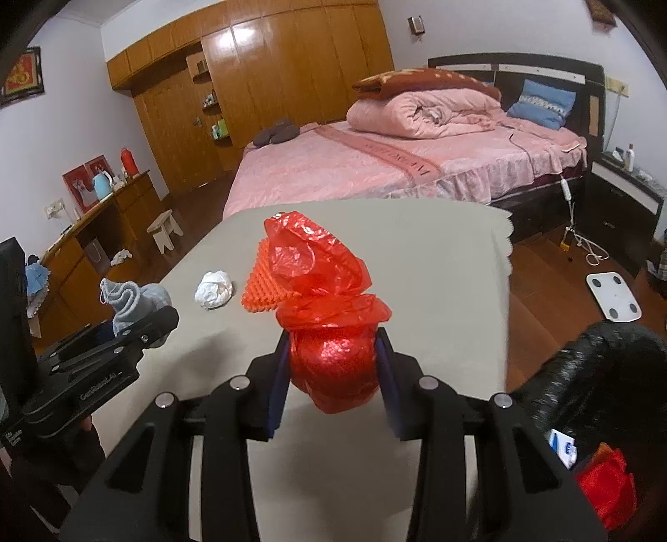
What's the straight distance from the point at (244, 362) over to the point at (297, 416)? Give it in centimetres. Round it.
9 centimeters
By how much does the camera's distance to the point at (157, 122) exceed its distance to the point at (213, 358)? Give it in centimetres. Round it.
227 centimeters
Give the depth of the point at (244, 362) relative to the camera. Give it in centimetres. Round it.
25 centimeters
What's the distance from my viewpoint to the point at (353, 92)? Give it in centimetres. Round it.
267 centimeters
Say how far the point at (213, 358) is from the point at (133, 280). Give it in centimetres. Round it.
179 centimeters
